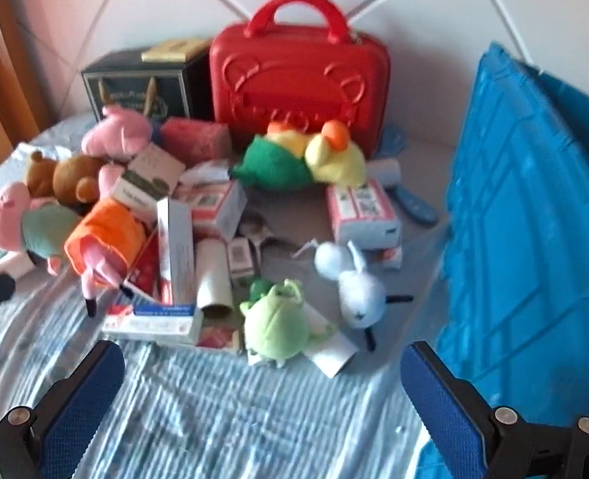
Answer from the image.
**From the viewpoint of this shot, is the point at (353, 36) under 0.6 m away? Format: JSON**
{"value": true}

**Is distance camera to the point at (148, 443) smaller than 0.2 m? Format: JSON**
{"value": false}

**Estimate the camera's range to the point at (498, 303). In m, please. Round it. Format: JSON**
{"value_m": 0.20}

